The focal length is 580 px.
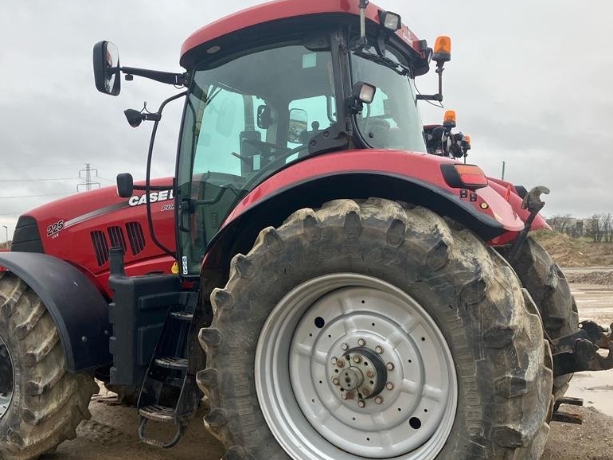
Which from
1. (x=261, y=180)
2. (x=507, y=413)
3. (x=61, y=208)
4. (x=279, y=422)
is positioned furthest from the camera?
(x=61, y=208)

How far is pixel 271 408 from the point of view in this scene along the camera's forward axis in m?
2.76

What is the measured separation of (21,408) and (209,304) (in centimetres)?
142

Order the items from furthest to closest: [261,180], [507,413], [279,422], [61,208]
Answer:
[61,208], [261,180], [279,422], [507,413]

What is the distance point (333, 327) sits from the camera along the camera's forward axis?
2786 mm

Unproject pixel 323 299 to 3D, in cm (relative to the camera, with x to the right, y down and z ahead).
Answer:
(8, 34, 282)

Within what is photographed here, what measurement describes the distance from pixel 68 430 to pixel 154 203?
1578 millimetres

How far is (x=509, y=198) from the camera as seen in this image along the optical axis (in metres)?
3.94

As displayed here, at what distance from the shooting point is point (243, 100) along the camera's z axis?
11.4ft

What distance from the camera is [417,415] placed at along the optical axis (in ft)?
8.48

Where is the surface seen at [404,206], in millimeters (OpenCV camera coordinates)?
(440, -105, 2641)

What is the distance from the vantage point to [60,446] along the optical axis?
4.04m

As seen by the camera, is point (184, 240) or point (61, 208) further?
point (61, 208)

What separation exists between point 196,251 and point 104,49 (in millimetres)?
1359

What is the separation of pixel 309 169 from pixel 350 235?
1.53 ft

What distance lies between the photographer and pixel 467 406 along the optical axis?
2.30m

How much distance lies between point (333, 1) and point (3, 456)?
3.32m

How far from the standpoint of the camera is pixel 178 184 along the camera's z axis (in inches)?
145

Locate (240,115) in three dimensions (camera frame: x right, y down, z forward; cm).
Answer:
(-40, -70, 351)

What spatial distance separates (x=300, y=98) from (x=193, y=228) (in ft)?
3.42

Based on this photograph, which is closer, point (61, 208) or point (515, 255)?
point (515, 255)

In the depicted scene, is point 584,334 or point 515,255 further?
point 515,255

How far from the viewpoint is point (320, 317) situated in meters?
2.83
